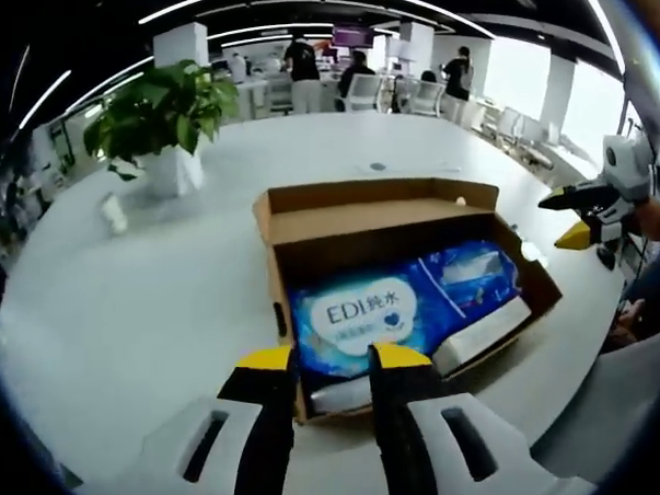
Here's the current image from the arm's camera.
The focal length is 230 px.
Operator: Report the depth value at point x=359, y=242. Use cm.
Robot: It's about 23.3 cm away.
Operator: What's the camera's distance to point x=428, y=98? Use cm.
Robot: The depth is 252.2 cm.
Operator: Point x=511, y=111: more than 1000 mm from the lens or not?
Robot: yes
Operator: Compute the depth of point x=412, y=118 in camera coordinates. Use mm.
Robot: The depth is 913 mm.
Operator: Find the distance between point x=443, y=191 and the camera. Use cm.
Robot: That's 36.5 cm.
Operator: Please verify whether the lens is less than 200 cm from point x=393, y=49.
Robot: no
